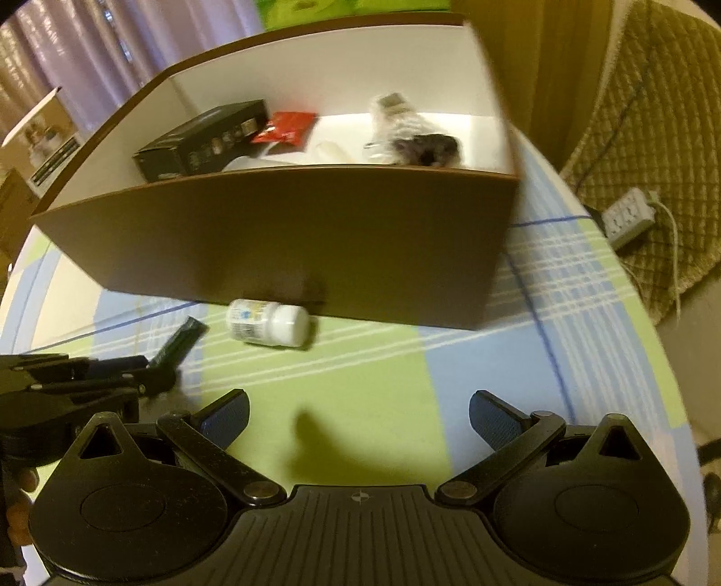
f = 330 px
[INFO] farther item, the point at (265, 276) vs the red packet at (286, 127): The red packet at (286, 127).
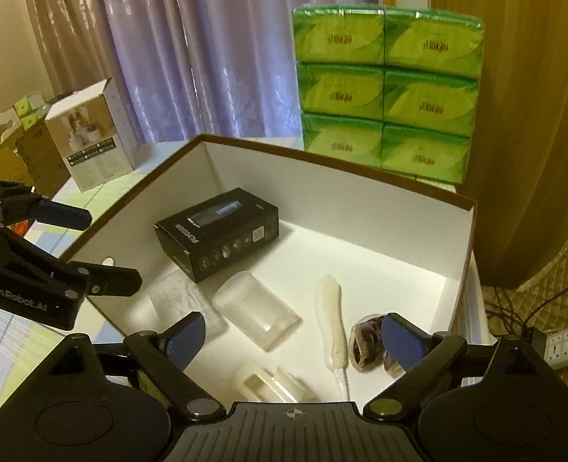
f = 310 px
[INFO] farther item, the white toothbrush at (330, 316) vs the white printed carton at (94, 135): The white printed carton.
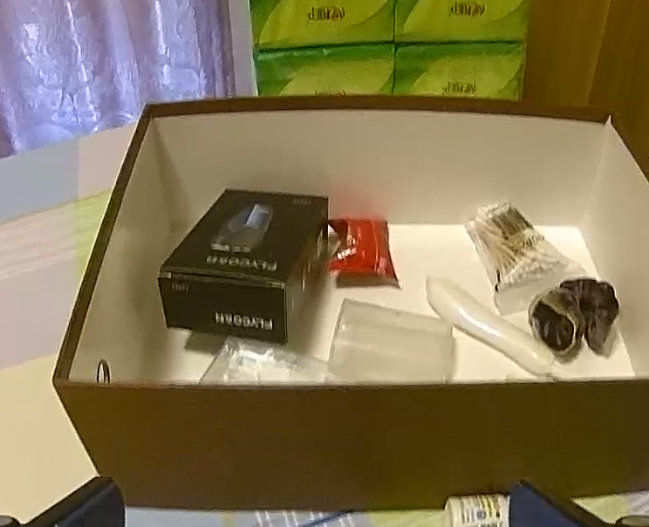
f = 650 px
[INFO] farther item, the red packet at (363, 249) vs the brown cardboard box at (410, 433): The red packet.
